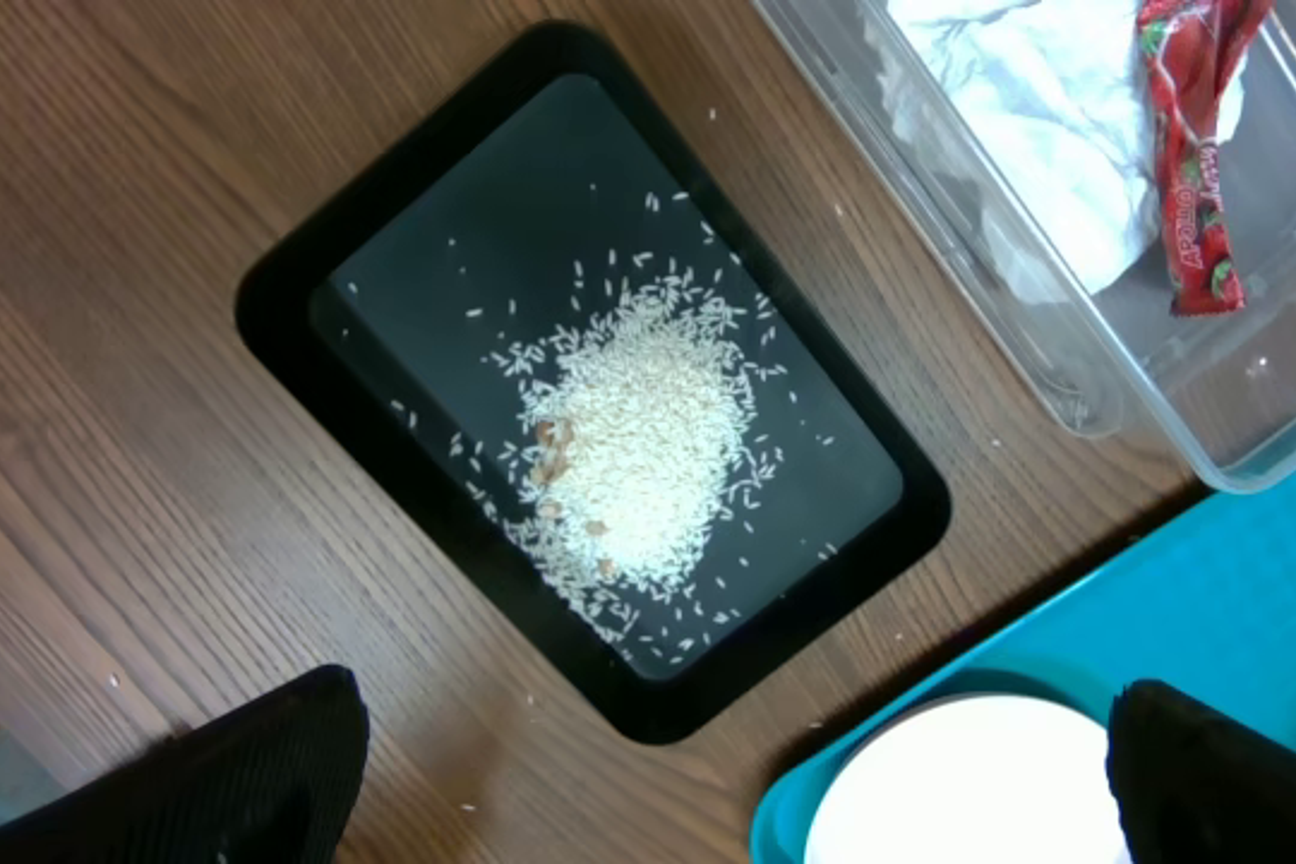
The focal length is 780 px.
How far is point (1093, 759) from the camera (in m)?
0.42
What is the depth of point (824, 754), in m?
0.40
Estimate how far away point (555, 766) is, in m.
0.40
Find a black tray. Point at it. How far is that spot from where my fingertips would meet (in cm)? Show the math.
Where the fingertips would meet: at (734, 710), depth ≈ 9.5 cm
Black tray: at (459, 229), depth ≈ 34.1 cm
Ahead = object depth - fingertip depth = 34.1 - 9.5 = 24.6 cm
Right of the fingertips ≈ -12.3 cm
Down from the fingertips ≈ -12.4 cm
Straight-line distance = sqrt(ahead^2 + right^2 + down^2) = sqrt(24.6^2 + (-12.3)^2 + (-12.4)^2) = 30.2 cm
